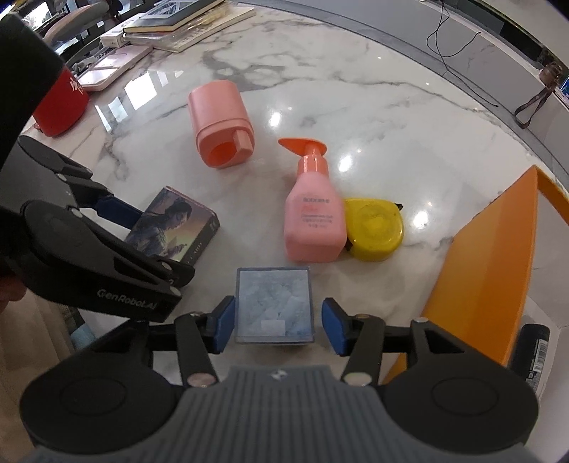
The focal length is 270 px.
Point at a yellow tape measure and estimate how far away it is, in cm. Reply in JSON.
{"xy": [375, 229], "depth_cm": 19.6}
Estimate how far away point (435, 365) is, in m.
0.06
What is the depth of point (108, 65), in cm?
32.5
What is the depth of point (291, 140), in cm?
21.5
